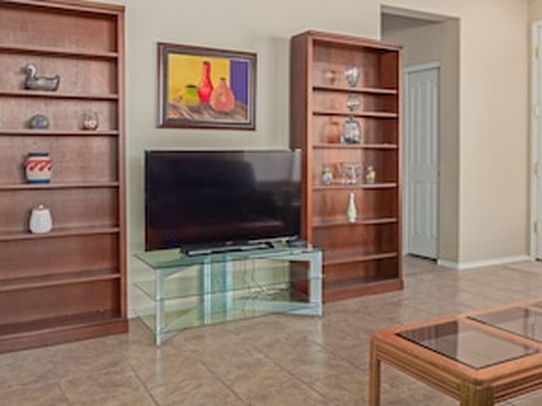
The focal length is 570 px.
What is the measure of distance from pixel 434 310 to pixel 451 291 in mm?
614

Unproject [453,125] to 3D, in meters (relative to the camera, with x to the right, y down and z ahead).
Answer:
(1.91, -0.81, 5.66)

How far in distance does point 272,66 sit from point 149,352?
2358 millimetres

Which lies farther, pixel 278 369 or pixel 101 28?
pixel 101 28

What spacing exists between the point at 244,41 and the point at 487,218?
10.4 feet

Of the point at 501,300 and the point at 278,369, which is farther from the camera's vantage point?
the point at 501,300

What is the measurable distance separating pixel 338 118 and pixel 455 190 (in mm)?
1619

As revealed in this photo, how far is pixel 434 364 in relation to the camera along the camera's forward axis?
2.08m

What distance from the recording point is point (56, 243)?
3.94 meters

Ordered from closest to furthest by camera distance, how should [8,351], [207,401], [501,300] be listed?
[207,401], [8,351], [501,300]

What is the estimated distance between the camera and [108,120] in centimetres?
398

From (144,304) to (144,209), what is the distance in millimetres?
733

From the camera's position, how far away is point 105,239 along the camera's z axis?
4049 millimetres

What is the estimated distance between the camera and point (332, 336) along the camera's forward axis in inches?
148

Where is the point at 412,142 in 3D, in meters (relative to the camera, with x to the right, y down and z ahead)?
(1.68, -0.72, 6.49)

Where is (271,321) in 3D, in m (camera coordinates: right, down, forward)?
(0.02, 0.83, 4.11)

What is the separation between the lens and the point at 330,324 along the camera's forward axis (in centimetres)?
400

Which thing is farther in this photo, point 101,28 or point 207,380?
point 101,28

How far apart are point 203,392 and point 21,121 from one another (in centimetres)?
210

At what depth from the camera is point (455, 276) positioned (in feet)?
17.6

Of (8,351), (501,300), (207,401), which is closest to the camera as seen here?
(207,401)

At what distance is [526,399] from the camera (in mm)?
2701

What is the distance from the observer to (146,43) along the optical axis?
409cm
